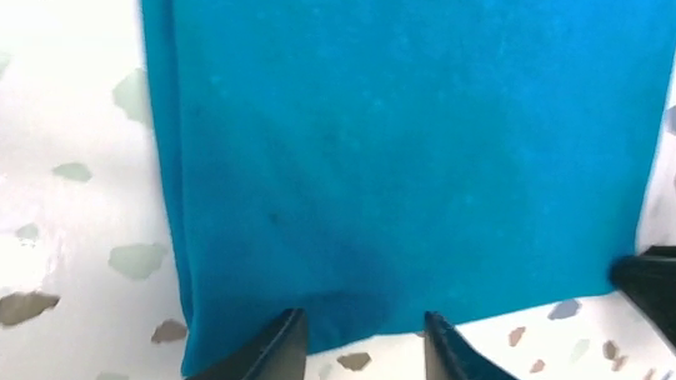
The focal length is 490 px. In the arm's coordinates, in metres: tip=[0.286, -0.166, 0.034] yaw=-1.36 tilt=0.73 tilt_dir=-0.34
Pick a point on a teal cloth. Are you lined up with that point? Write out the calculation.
Teal cloth: at (405, 124)
Where the gripper would land if it went straight down: (336, 295)
Offset right in the image ≈ 0.025 m
Offset up in the image ≈ 0.058 m
Image right, in the arm's axes = (cos(yaw), sin(yaw)) = (cos(-1.36), sin(-1.36)) = (0.209, -0.978)
Image up, in the arm's axes = (-sin(yaw), cos(yaw)) = (0.978, 0.209)
Move = offset right × image right + offset up × image up = 0.025 × (0.209, -0.978) + 0.058 × (0.978, 0.209) = (0.062, -0.012) m
New position = tip + move = (0.286, -0.166) + (0.062, -0.012) = (0.348, -0.178) m
Length of the move = √(0.062² + (-0.012)²) = 0.063 m
Lined up (within 0.02 m)? 0.063 ≥ 0.02, so no
